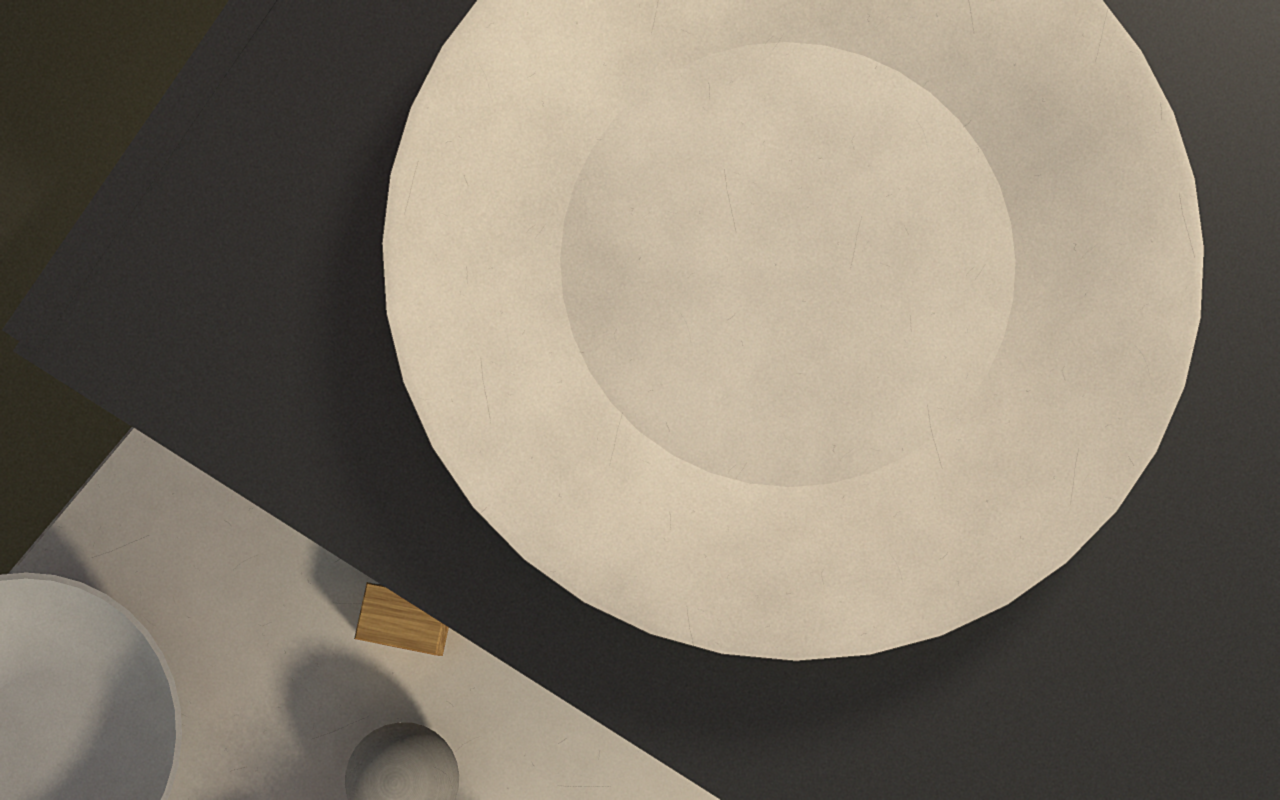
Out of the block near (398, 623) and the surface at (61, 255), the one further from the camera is the block near (398, 623).
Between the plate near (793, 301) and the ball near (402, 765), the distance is 424mm.
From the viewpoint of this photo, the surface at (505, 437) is 512mm away.
